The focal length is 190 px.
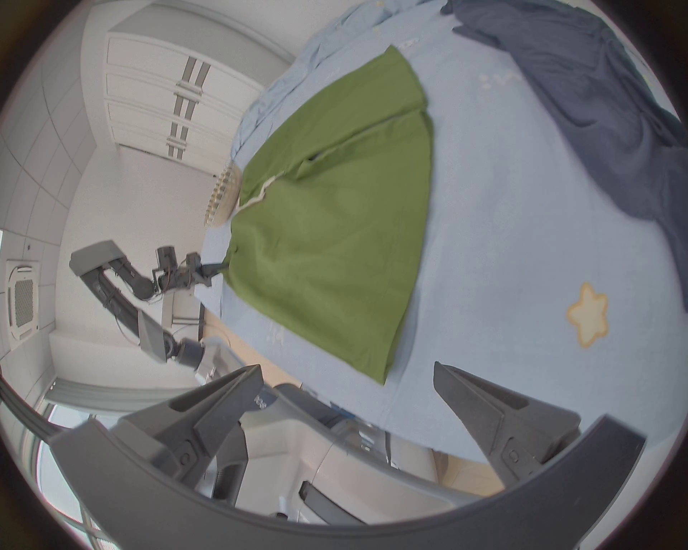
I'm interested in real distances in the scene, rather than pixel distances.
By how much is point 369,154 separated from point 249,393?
24.6cm

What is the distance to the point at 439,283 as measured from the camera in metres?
0.130

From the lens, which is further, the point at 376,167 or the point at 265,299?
the point at 265,299

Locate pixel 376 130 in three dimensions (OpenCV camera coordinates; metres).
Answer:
(0.040, -0.170, 0.182)

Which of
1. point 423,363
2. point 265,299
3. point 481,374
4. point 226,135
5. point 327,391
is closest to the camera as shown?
point 481,374

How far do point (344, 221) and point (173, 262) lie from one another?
0.503m

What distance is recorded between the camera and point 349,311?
17.1 centimetres

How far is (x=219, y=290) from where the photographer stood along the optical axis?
53.5 centimetres

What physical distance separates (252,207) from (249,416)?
1.304 ft

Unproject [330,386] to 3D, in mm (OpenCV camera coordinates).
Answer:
(-13, 120, 183)

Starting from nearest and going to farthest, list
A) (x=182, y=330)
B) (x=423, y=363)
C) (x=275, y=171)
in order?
1. (x=423, y=363)
2. (x=275, y=171)
3. (x=182, y=330)

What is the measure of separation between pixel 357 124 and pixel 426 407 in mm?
325

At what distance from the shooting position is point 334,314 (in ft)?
0.599

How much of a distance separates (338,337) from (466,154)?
0.677 feet

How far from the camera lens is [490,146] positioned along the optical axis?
110 millimetres

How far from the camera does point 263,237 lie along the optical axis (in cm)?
28.1

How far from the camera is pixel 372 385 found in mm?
153

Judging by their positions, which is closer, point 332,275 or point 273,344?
point 332,275

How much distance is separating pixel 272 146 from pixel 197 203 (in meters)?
3.433

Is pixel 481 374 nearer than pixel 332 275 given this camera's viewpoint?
Yes

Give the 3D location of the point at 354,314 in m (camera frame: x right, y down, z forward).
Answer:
(0.010, 0.035, 0.167)

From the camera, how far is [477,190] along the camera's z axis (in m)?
0.118

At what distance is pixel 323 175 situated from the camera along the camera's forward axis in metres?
0.249
